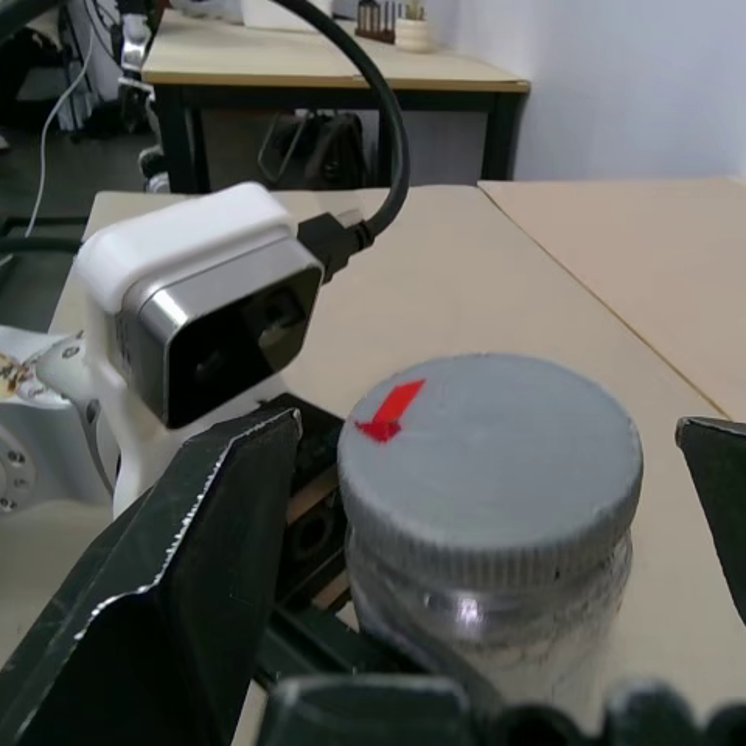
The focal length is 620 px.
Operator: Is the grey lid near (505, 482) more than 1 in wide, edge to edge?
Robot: Yes.
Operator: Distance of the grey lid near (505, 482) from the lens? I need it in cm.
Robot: 8.4
